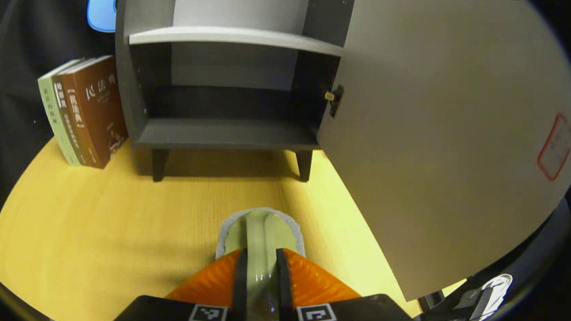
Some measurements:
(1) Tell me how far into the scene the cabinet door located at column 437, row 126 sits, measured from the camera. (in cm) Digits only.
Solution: 17.7
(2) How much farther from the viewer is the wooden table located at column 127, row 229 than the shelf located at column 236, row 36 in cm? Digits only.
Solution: 4.9
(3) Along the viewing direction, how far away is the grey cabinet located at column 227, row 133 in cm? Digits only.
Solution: 38.8
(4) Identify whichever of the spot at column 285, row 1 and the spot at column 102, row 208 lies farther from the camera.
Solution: spot at column 285, row 1
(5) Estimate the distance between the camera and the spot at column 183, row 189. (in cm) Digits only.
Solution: 40.7
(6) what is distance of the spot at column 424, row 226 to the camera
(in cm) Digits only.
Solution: 19.1
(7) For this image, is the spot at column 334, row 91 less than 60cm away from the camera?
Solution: yes
